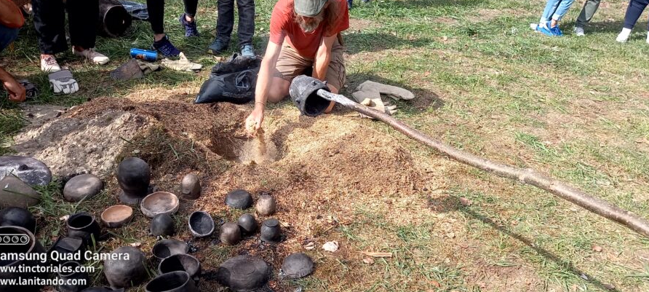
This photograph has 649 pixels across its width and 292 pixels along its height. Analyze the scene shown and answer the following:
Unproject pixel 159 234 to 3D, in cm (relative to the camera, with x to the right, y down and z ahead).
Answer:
(-105, 56, 293)

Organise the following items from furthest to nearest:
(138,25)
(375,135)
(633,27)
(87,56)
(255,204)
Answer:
(633,27) > (138,25) > (87,56) > (375,135) > (255,204)

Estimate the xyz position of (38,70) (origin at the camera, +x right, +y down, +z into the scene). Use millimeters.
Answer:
(-3066, -804, 4963)

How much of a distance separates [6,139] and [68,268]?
190 centimetres

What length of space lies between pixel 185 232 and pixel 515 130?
3.39m

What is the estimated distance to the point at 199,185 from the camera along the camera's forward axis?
3353 mm

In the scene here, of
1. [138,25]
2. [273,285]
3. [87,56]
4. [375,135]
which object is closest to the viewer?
[273,285]

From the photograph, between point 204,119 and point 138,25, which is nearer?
point 204,119

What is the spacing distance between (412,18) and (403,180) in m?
5.38

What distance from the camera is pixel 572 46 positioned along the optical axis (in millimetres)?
7353

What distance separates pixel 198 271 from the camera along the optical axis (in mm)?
2559

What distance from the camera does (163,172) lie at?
3529 mm

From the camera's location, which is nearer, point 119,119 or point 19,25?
point 119,119

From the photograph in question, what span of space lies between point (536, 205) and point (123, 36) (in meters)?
5.37

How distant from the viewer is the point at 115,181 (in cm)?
338

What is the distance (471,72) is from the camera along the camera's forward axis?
6041 mm

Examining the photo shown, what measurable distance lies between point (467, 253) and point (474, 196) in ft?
2.17

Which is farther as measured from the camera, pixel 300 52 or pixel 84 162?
pixel 300 52

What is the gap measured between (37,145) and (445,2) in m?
7.96

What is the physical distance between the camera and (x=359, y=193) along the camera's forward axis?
3.47 meters

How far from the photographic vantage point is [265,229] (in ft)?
9.68

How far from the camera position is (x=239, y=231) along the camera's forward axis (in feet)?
9.64

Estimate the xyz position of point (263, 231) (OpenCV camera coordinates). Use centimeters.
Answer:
(-40, 56, 297)
